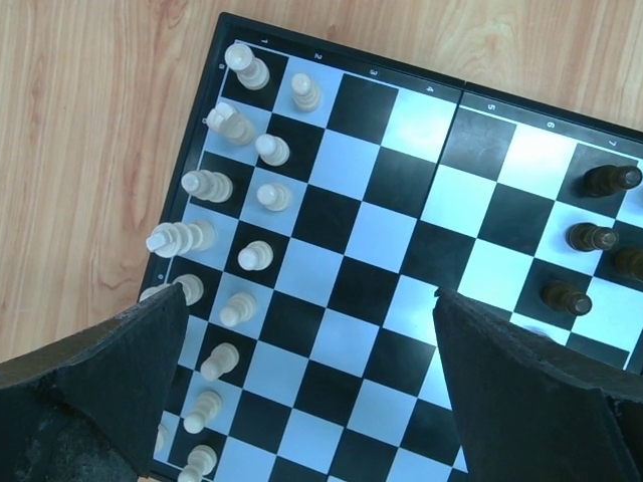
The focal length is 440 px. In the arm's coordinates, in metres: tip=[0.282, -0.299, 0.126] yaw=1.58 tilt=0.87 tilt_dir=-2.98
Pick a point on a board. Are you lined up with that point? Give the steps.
Board: pixel (432, 173)
Going straight down, the gripper lands at: (340, 270)
Error right in the picture ≈ 0.049 m
Error up in the picture ≈ 0.055 m
Picture right, in the arm's axes = (cos(yaw), sin(yaw)) = (cos(1.58), sin(1.58)) = (-0.009, 1.000)
Picture up, in the arm's axes = (-sin(yaw), cos(yaw)) = (-1.000, -0.009)
Move = error right · picture right + error up · picture up = 0.049 · (-0.009, 1.000) + 0.055 · (-1.000, -0.009) = (-0.055, 0.049) m
Target = tip + move = (0.282, -0.299) + (-0.055, 0.049) = (0.227, -0.250) m
Distance to move = √((-0.055)² + 0.049²) = 0.074 m
Lined up (within 0.02 m)? 0.074 ≥ 0.02, so no
